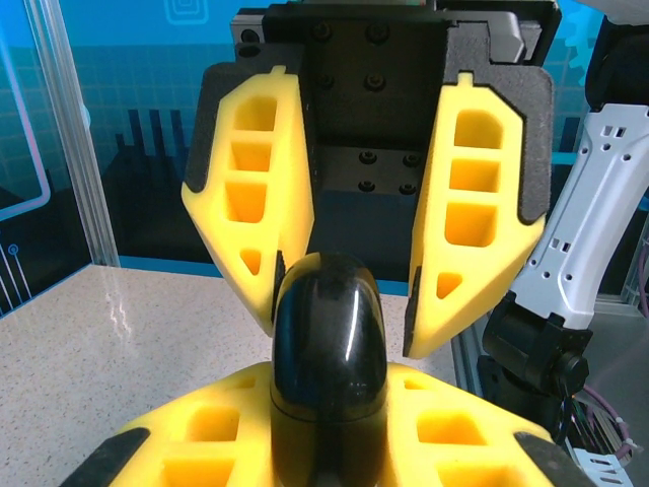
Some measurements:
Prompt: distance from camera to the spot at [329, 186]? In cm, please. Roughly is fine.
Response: 16 cm

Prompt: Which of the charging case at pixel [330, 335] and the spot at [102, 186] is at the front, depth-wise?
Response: The charging case at pixel [330, 335]

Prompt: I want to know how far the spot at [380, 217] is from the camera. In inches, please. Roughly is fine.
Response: 28 in

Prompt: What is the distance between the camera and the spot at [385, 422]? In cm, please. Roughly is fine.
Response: 6 cm

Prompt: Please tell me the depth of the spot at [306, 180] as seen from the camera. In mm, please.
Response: 118 mm

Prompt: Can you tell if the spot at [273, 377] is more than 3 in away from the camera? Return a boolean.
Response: False

